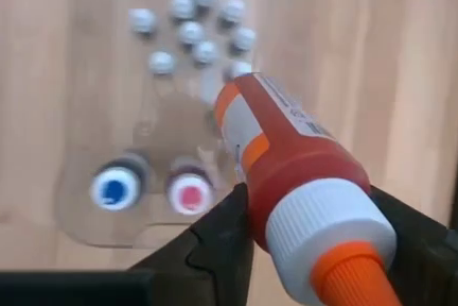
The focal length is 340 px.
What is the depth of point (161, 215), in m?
0.335
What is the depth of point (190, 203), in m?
0.239
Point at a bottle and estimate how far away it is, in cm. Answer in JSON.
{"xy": [321, 226], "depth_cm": 7.3}
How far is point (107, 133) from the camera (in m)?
0.314
